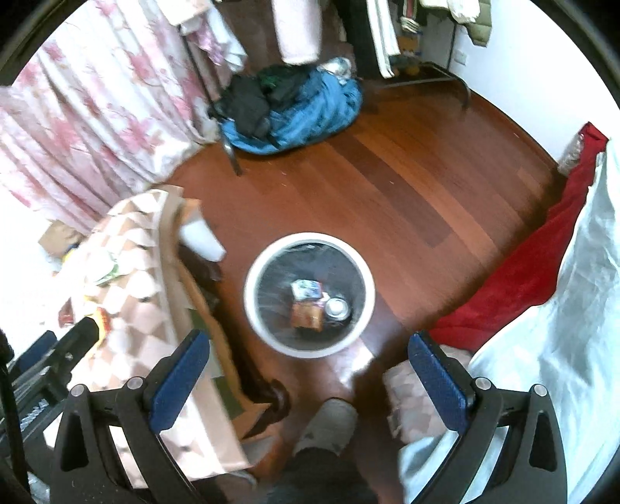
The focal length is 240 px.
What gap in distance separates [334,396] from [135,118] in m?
1.31

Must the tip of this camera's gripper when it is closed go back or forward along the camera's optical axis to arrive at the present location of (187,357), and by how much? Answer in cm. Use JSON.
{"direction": "back", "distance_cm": 4.4}

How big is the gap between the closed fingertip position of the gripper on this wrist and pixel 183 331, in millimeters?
299

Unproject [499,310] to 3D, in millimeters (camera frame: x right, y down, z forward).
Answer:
(363, 90, 339)

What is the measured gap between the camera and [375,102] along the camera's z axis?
102.9 cm

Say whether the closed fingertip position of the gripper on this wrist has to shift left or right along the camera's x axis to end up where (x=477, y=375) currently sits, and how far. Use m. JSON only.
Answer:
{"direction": "right", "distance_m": 0.182}

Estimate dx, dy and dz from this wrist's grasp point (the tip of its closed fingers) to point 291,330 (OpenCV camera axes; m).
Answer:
(-0.042, 0.135, 0.467)

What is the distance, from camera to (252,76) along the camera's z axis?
736 millimetres

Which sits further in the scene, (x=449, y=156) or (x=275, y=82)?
(x=449, y=156)

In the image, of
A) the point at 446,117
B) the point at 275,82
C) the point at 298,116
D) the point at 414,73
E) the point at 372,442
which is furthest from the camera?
the point at 414,73

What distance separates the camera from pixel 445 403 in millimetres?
67

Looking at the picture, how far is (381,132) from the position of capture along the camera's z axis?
3.077 ft

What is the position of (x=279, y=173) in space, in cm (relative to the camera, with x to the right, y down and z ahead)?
(-11.6, -36.8, 92.4)

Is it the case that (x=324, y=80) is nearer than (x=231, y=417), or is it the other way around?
(x=231, y=417)

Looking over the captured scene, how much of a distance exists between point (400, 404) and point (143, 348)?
40.6 cm

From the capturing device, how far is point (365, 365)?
2.094 ft

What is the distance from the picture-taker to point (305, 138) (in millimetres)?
879

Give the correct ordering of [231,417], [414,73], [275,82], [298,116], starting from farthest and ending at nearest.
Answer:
[414,73] > [298,116] > [275,82] > [231,417]

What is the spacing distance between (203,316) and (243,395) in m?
0.18

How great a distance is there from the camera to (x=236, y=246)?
83.4 centimetres

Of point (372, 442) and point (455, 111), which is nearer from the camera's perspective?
point (372, 442)

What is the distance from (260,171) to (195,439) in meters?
0.95

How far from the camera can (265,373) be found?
668 mm

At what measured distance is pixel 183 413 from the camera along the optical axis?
25.0 cm

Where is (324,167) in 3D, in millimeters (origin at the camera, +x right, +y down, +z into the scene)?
(66, -383, 901)

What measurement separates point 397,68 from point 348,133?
2.534 ft

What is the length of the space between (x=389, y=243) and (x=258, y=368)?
1.890 feet
